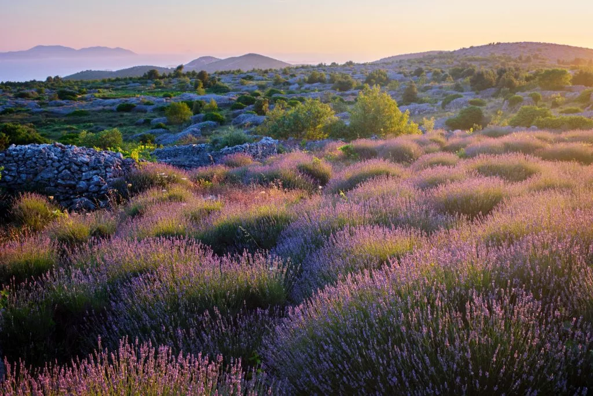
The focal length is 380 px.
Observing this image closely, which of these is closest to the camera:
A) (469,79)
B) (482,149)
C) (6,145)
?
(482,149)

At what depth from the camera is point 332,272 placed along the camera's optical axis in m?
3.26

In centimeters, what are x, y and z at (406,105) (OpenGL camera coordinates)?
(911, 760, -3162)

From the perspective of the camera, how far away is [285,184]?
7.95 m

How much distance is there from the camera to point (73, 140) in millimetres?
23875

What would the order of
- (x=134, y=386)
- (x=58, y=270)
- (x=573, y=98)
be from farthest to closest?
(x=573, y=98) > (x=58, y=270) > (x=134, y=386)

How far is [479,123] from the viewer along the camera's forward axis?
20734 mm

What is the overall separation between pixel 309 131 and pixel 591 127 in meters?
10.1

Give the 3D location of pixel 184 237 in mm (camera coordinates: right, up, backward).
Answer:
(-1471, -517, -5031)

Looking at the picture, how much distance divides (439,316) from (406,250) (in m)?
1.36

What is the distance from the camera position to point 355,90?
41.5 meters

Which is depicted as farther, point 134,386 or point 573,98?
point 573,98

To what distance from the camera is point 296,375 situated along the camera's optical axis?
2238mm

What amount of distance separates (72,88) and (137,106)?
71.7ft

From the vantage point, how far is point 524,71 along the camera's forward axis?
3850 centimetres

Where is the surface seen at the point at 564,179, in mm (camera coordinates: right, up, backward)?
(3585, 247, -5117)

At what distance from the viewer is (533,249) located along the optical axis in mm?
2777

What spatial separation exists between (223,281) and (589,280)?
2.59 m

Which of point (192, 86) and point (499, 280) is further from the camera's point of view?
point (192, 86)

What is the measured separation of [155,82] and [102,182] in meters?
54.4

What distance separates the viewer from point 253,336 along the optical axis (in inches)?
110

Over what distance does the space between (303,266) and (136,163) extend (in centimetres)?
777

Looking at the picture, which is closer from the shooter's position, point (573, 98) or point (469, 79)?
point (573, 98)
